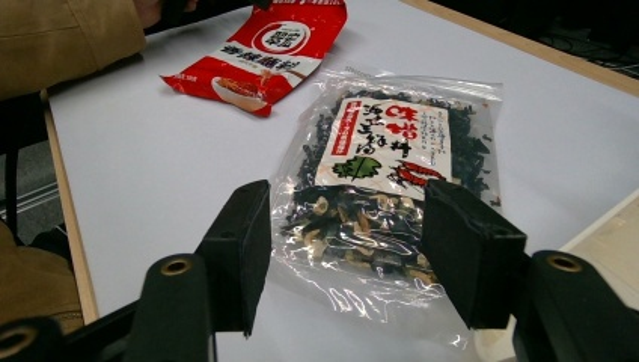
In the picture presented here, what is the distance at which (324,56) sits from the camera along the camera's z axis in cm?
39.7

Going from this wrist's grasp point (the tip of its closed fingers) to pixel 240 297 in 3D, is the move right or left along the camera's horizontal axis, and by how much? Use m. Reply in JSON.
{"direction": "left", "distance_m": 0.026}

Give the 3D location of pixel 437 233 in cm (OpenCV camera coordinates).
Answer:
(3.3, 1.4, 9.0)

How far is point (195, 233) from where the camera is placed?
0.252 m

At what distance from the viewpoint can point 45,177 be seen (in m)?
1.231

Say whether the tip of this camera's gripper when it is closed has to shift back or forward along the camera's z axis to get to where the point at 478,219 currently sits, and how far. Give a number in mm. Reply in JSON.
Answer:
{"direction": "back", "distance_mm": 38}

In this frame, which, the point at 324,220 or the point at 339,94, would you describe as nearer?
the point at 324,220

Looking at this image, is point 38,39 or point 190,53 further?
point 190,53

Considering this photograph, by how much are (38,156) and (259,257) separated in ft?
5.436

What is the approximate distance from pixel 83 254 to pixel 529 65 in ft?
1.596

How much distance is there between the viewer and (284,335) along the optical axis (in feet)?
0.652

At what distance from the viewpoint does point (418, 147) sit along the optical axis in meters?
0.266

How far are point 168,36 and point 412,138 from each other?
0.403 meters

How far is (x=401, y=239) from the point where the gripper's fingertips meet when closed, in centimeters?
11.7

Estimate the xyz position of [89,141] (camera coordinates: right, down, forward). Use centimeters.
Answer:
(-23.5, -4.1, 33.3)

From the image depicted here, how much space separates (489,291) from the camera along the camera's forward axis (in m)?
0.072

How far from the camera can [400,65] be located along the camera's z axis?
1.284 feet

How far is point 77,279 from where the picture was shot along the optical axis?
0.238m

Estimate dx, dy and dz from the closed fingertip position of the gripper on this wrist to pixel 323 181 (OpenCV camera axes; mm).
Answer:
(-6, -6, 132)

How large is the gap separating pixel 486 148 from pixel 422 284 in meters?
0.137

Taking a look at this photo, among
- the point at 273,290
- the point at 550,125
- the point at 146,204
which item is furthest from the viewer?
the point at 550,125

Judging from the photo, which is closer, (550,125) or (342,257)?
(342,257)

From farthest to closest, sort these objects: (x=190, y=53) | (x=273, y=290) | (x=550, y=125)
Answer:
(x=190, y=53) > (x=550, y=125) > (x=273, y=290)

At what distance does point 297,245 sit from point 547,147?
242 mm

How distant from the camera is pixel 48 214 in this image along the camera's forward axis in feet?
3.648

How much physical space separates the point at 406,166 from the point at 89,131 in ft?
1.064

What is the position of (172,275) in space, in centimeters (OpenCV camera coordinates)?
(-2.8, 1.8, 6.2)
